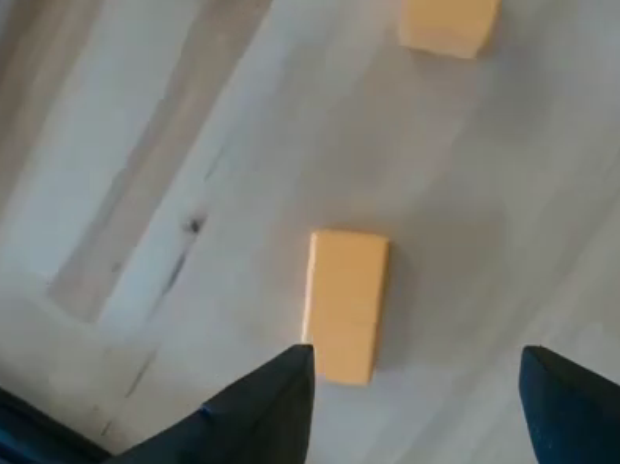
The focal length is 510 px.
[request] Please estimate how far the orange bar block seen at [346, 304] lies ahead of the gripper tips along its pointing axis. I need it in inches.
[reply] About 3.6 in, forward only.
[request] Looking down from my wrist, is the orange bar block seen at [346, 304] off to my left?
[reply] Yes
